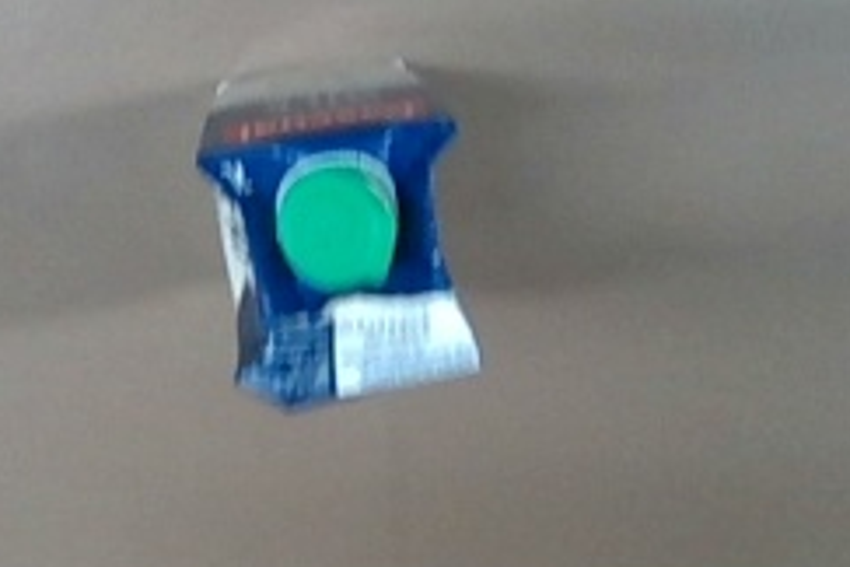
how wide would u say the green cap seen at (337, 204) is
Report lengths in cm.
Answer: 3.1 cm
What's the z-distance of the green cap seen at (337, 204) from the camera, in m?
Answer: 0.349 m
